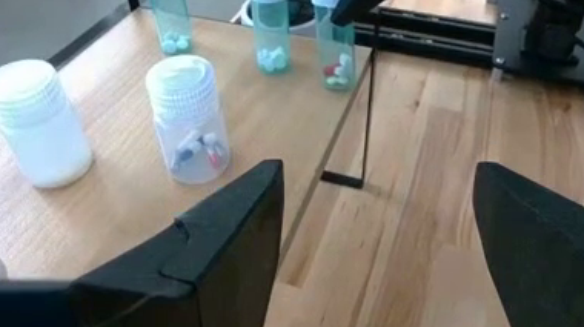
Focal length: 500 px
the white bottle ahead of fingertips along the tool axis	120mm
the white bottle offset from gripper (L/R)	156mm left
